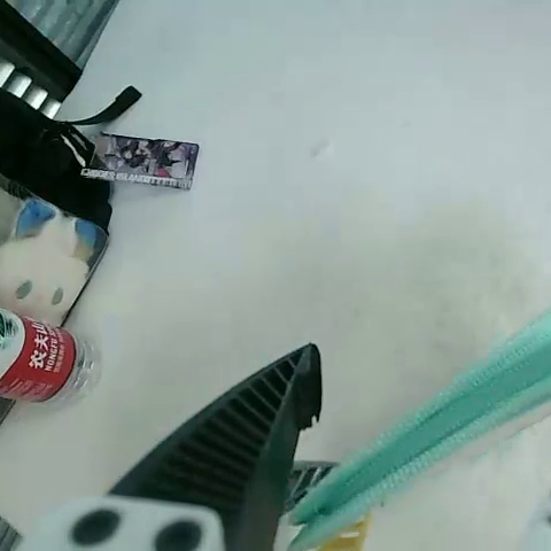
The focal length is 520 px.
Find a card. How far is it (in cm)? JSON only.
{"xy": [140, 160], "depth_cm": 50.2}
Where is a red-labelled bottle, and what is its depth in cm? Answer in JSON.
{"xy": [25, 351], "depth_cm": 39.8}
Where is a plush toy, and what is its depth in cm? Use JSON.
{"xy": [37, 261], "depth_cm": 44.8}
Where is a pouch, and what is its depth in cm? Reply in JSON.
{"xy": [513, 374], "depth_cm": 15.7}
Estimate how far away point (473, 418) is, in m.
0.15
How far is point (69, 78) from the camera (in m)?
0.63
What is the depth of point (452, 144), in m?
0.42
